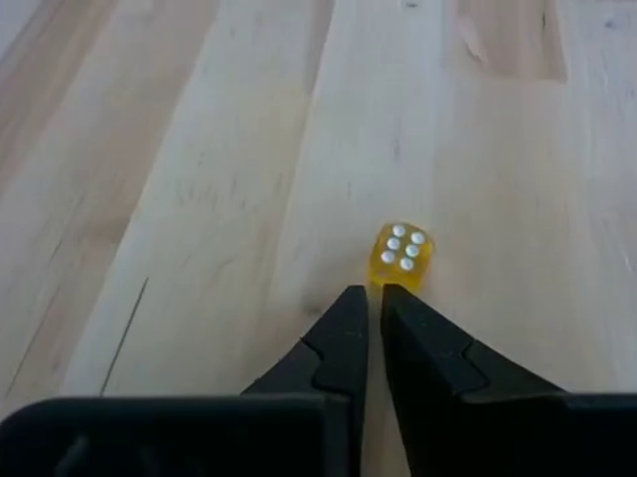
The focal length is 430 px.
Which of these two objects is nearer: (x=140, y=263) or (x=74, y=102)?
(x=140, y=263)

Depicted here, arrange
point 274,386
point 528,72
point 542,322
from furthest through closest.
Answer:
point 528,72
point 542,322
point 274,386

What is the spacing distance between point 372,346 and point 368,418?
0.053 ft

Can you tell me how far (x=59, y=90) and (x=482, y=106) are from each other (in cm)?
14.5

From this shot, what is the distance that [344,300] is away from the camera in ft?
0.31

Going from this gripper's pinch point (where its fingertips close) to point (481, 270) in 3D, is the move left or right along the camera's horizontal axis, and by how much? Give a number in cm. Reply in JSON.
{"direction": "right", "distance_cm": 2.6}

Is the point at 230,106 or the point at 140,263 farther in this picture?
the point at 230,106

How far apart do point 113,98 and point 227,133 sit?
45 mm

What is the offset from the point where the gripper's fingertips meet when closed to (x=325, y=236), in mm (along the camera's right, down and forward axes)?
(-14, -19, 10)

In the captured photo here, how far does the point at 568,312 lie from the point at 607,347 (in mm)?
11

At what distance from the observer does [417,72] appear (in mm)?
146

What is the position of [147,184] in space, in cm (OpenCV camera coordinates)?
(-5.1, -1.6, 13.2)

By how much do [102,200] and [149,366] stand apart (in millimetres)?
53

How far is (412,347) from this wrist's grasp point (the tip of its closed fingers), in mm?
29

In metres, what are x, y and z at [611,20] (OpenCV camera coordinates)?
(0.107, -0.080, 0.152)

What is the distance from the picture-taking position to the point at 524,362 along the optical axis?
3.89 inches

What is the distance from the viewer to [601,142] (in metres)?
0.13

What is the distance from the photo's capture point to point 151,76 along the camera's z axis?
155 mm

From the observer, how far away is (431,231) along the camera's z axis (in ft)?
0.38

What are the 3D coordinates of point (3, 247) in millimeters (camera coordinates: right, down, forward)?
(-89, 2, 126)

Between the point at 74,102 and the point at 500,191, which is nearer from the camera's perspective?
the point at 500,191

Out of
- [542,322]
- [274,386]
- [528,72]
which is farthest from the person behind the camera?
[528,72]

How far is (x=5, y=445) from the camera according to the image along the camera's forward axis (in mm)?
36

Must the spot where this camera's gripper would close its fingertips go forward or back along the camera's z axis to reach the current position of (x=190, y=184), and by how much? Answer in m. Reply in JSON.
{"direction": "forward", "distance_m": 0.022}

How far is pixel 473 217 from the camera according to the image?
11.8 centimetres

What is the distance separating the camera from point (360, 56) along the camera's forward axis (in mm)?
152

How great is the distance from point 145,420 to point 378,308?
7.9cm
